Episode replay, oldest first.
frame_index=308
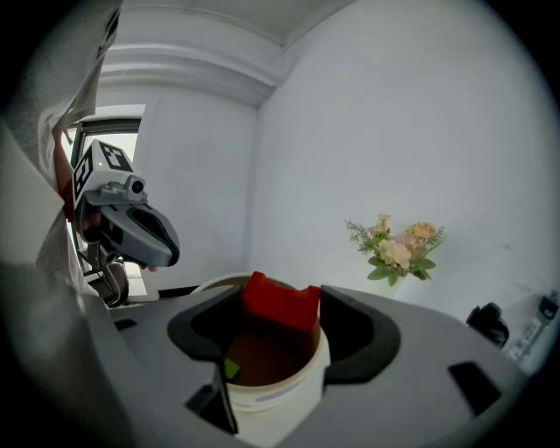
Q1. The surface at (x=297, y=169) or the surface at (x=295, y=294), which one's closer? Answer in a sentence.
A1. Pretty sure it's the surface at (x=295, y=294).

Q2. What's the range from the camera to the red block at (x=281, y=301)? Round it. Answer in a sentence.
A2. It's 10 centimetres away.

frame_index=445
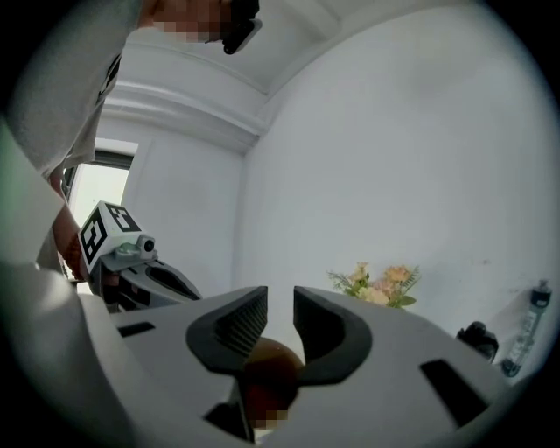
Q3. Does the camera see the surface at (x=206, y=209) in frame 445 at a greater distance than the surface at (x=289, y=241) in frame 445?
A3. Yes

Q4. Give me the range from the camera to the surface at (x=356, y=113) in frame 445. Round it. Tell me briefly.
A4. 43 centimetres.

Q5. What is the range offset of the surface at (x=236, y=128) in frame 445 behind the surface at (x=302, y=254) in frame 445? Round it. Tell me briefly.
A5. 43 centimetres more distance.

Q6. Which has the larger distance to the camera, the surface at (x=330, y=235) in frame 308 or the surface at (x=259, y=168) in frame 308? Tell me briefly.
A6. the surface at (x=259, y=168) in frame 308

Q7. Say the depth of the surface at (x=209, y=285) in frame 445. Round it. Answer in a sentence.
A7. It's roughly 112 centimetres from the lens.

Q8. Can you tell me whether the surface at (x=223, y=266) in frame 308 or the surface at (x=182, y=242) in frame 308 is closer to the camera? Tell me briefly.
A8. Looks like the surface at (x=182, y=242) in frame 308.

